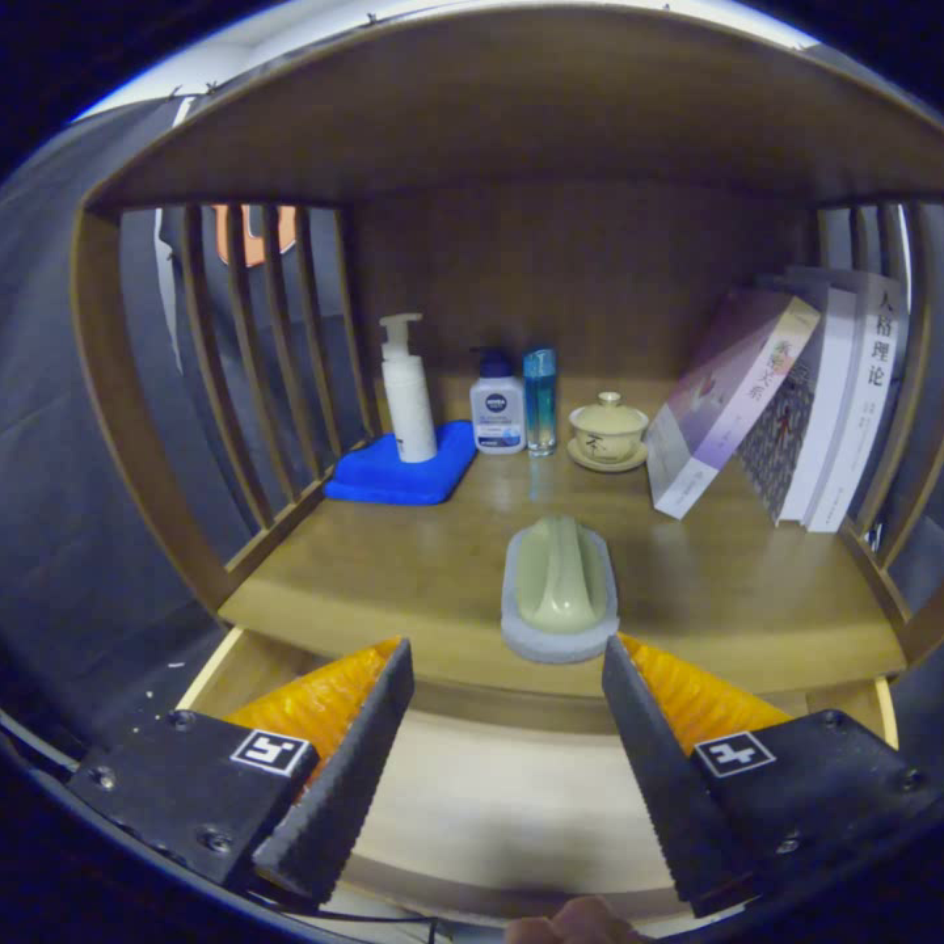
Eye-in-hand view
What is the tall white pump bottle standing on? A blue cloth-like item
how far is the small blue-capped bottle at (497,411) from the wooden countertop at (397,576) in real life approx 0.239m
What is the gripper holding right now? The gripper is not holding anything; its jaws are open and empty.
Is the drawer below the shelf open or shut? The drawer is open.
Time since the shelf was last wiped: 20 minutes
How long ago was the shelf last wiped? The shelf was last wiped 20 minutes ago.
